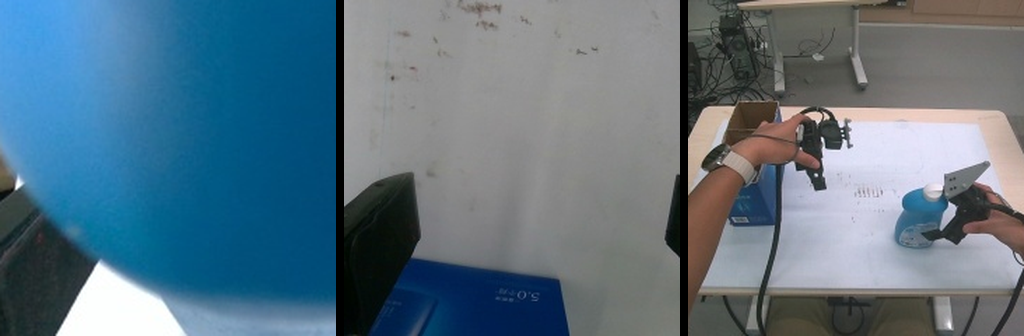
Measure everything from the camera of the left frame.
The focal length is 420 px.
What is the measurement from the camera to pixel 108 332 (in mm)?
176

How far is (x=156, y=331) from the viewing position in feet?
0.56

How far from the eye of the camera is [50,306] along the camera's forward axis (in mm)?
81

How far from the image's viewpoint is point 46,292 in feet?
0.26
